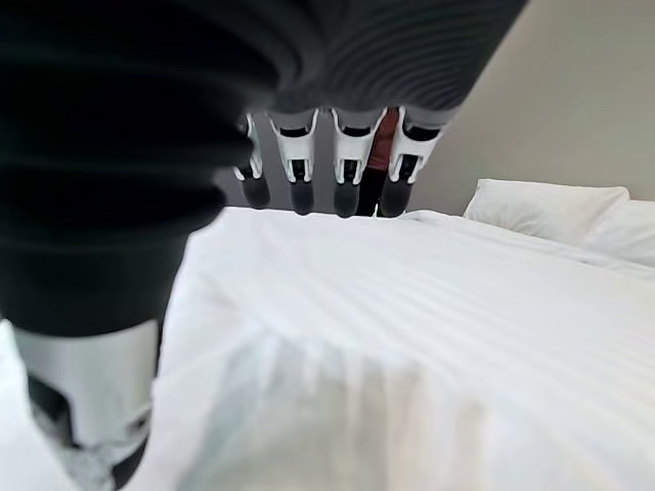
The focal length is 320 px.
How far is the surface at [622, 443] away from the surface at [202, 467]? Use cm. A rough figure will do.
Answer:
22 cm
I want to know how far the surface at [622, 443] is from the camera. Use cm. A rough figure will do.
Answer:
18 cm
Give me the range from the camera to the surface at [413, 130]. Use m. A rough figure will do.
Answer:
0.12 m
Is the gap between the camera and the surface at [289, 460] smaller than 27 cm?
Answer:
yes
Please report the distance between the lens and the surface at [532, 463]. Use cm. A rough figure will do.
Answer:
16 cm
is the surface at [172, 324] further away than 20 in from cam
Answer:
no
